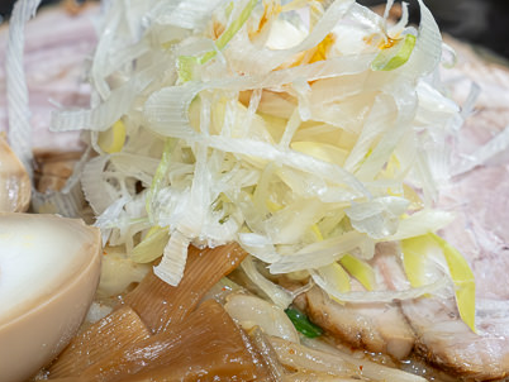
Question: Please give distance of the shredded white scallion at pixel (269, 119) from pixel (217, 89).
Answer: 0.013 meters.

Question: i need the depth for pixel (446, 367)
Answer: 0.326 meters.

Question: Compute the depth of the shredded white scallion at pixel (269, 119) in camera coordinates.
Answer: 0.339 meters.

Question: Is the gap between the camera and pixel (217, 89) smaller than 0.7 meters? Reply YES or NO.
Answer: YES.

Question: Looking at this photo, what's the depth of pixel (261, 181)?
Answer: 0.334 meters.

Question: Camera distance of pixel (133, 209)?
Answer: 0.337 meters.

Question: Calculate the distance from pixel (261, 181) to pixel (446, 367).
Answer: 0.051 meters.

